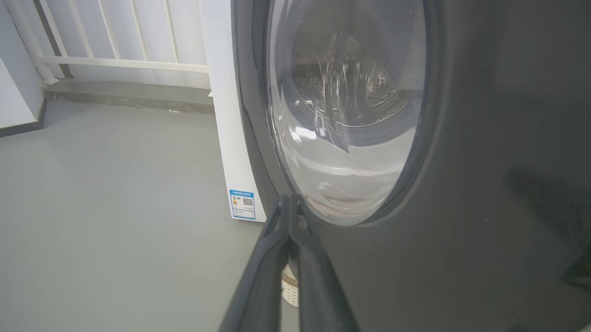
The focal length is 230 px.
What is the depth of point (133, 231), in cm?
60.6
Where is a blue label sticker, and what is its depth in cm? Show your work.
Location: (241, 197)
Endpoints: (231, 205), (254, 204)
Size in the image = sqrt((254 - 231)^2 + (205 - 204)^2) = 23 px
Physical size: about 6.2 cm
Distance = focal length * physical size / size in the image = 230 * 6.2 / 23 = 62.0 cm
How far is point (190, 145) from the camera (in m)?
0.968
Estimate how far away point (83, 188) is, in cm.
72.0
